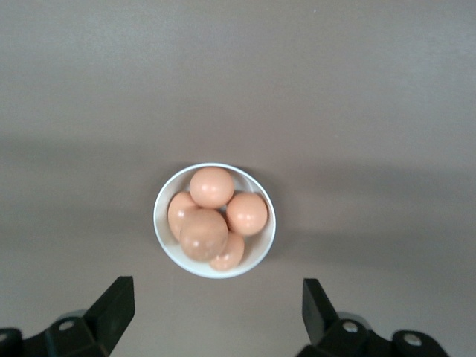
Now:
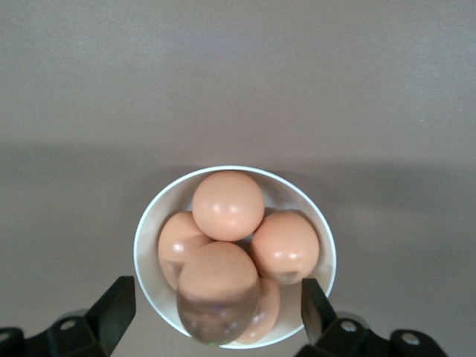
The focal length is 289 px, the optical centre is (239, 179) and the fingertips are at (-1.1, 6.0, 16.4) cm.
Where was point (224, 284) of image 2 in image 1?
[206, 228]
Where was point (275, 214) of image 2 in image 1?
[241, 194]
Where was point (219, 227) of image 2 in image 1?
[205, 200]
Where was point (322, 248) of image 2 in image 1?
[269, 215]
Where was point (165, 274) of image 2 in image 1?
[172, 230]
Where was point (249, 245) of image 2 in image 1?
[225, 213]
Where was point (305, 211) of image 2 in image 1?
[261, 193]
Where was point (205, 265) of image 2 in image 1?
[196, 219]
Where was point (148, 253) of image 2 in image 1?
[162, 217]
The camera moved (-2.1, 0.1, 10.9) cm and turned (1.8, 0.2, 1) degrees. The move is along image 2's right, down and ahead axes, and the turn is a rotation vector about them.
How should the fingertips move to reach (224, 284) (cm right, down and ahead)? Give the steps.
Same point in image 1: (206, 228)
Lens distortion: small
Corrected for the turn = (206, 228) rotated by (-1.8, -0.2, -1) degrees = (206, 238)
Shift in y = 238 - 284 = -46 px
Pixels from centre = 238 - 179 = 59 px
Depth = (focal length · move down - pixels from centre · move ahead) / shift = (289 · 0.1 - 59 · 10.9) / (-46) = (28.9 - 643.1) / (-46) = -614.2 / (-46) = 13.4 cm
Right of the camera = (x - centre x) · depth / focal length = (224 - 239) · 13.4 / 289 = -0.7 cm
Down from the camera = (y - centre y) · depth / focal length = (284 - 179) · 13.4 / 289 = 4.9 cm
From the fingertips = (right, down, depth) - fingertips = (-0.7, 4.9, 13.4) - (-1.1, 6.0, 16.4) = (0.4, -1.1, -3.0) cm
Would the fingertips close on that exact spot? maybe
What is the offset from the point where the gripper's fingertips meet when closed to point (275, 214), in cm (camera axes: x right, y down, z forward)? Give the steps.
Same point in image 1: (241, 194)
Lens distortion: small
Corrected for the turn = (241, 194) rotated by (-1.8, -0.2, -1) degrees = (240, 203)
Shift in x = 240 - 275 = -35 px
Pixels from centre = 240 - 239 = 1 px
Depth = (focal length · move right - pixels from centre · move ahead) / shift = (289 · (-2.1) - 1 · 10.9) / (-35) = (-606.9 - 10.9) / (-35) = -617.8 / (-35) = 17.7 cm
Right of the camera = (x - centre x) · depth / focal length = (275 - 239) · 17.7 / 289 = 2.2 cm
Down from the camera = (y - centre y) · depth / focal length = (214 - 179) · 17.7 / 289 = 2.1 cm
From the fingertips = (right, down, depth) - fingertips = (2.2, 2.1, 17.7) - (-1.1, 6.0, 16.4) = (3.3, -3.9, 1.3) cm
Would the fingertips close on that exact spot? no
